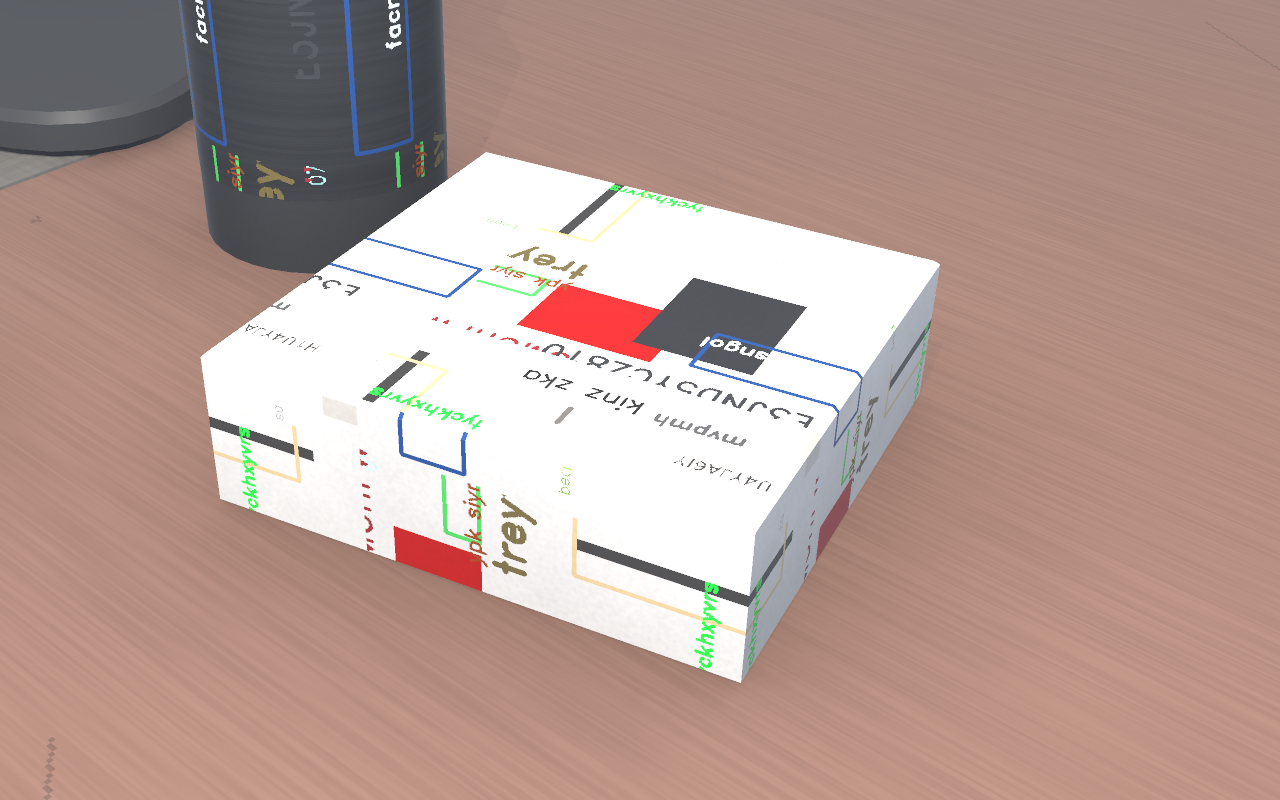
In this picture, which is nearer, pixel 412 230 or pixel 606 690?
pixel 606 690

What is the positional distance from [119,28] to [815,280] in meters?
0.204

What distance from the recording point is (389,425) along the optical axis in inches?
8.26

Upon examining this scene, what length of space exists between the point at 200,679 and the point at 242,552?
26mm

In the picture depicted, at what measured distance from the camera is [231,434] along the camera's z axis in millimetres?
225

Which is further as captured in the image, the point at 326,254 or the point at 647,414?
the point at 326,254

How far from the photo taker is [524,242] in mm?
250

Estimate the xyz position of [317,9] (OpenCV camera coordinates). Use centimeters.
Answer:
(-5.5, -6.6, 26.6)

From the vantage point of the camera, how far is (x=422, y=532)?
0.217 meters

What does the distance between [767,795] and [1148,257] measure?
16.6 cm

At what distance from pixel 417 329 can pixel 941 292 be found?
11.3 cm

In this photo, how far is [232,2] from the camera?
0.266m

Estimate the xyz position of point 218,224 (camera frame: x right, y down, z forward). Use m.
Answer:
(-0.080, -0.033, 0.297)

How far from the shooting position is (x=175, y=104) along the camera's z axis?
338 millimetres

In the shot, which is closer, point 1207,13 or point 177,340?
point 177,340

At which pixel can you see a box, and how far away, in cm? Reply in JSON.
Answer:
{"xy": [581, 401], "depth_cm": 21.2}

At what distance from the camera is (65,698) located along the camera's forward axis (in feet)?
0.653

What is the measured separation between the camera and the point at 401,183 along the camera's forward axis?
29.1cm
